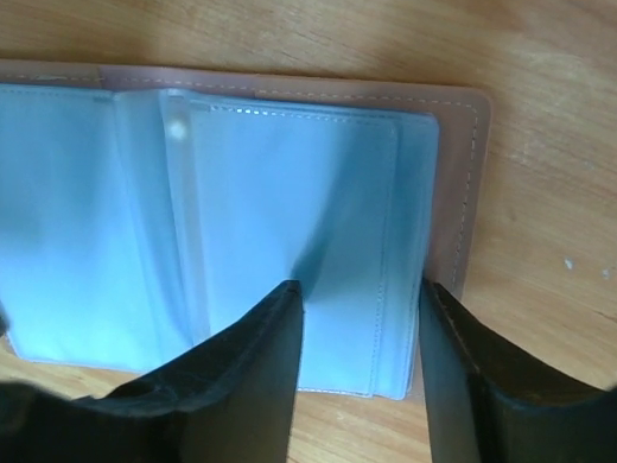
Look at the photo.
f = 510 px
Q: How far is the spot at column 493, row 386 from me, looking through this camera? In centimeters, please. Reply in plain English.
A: About 7.0 centimeters.
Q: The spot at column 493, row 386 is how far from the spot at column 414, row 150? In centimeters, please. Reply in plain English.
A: Estimated: 7.3 centimeters.
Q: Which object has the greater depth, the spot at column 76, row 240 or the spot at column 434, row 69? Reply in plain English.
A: I think the spot at column 76, row 240.
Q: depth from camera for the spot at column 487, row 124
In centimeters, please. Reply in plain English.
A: Roughly 12.5 centimeters.
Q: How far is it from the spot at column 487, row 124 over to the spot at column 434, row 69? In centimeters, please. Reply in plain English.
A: They're about 1.9 centimeters apart.
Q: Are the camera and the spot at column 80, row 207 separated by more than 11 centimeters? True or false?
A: True.
